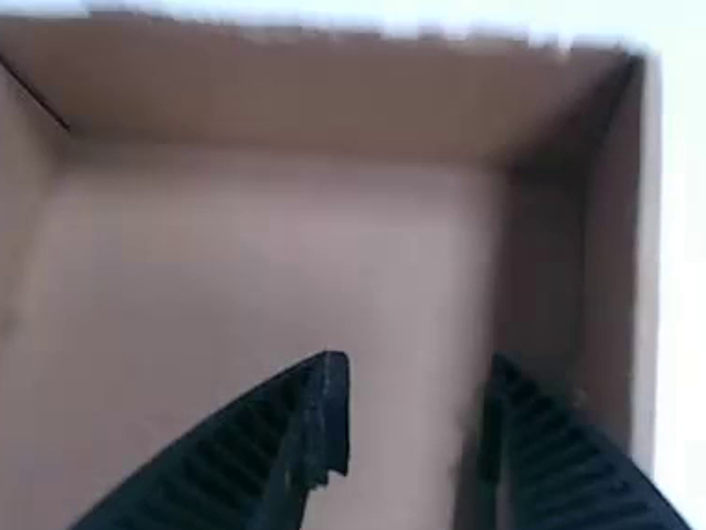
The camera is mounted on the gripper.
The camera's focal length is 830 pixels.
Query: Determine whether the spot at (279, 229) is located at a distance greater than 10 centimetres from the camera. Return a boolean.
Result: True
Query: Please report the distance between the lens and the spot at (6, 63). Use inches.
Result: 8.1 inches
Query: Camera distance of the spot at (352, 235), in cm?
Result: 20.8 centimetres
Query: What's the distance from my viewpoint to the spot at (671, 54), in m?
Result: 0.218 metres
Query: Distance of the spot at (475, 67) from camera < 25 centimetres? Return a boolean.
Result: True
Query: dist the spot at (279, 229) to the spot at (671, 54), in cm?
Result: 11.4 centimetres
